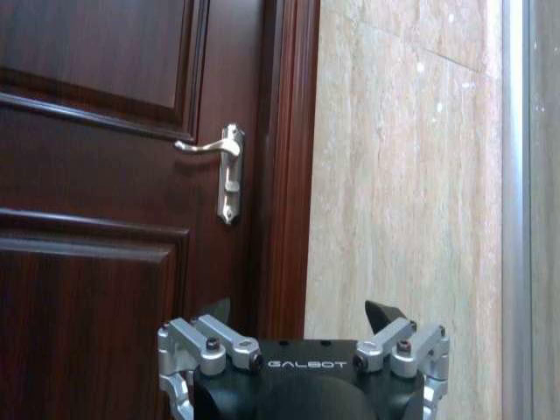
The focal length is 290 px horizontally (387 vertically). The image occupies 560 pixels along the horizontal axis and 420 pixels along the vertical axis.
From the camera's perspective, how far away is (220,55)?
1.808 feet

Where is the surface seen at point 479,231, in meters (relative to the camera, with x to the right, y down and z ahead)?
(0.432, 0.025, 0.631)

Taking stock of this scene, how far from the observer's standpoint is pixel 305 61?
0.486m

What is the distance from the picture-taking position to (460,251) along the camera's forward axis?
1.997 ft

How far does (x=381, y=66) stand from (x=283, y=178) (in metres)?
0.281

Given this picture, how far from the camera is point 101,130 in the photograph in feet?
1.560

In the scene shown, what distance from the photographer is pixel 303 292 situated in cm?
45.9

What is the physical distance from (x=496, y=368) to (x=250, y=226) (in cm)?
59.1

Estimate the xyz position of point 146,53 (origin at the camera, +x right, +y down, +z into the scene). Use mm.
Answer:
(-256, -223, 506)

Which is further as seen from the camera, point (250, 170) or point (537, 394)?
point (537, 394)

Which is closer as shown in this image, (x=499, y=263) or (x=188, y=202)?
(x=188, y=202)

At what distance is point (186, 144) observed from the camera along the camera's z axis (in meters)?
0.522

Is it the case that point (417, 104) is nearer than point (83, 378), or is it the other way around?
point (83, 378)

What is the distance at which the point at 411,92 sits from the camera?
0.587 m

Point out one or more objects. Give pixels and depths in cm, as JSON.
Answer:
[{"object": "dark wooden door", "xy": [106, 218], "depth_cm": 47.2}]

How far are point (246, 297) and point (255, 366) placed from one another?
1.371 ft

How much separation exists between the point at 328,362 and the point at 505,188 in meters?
0.735

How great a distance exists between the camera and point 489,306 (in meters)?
0.629
